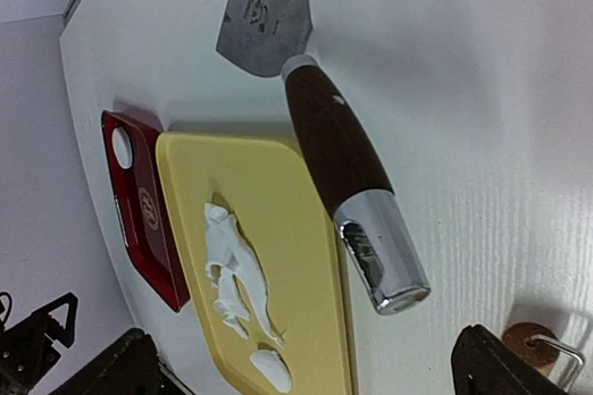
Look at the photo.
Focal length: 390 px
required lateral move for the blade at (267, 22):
left
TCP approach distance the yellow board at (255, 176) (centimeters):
18.0
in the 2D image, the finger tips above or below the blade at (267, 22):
below
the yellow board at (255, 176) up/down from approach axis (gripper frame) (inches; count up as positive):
-2.0
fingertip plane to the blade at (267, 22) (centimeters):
18.2
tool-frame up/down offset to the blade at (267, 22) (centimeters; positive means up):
5.8
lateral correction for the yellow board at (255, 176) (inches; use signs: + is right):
-1.6
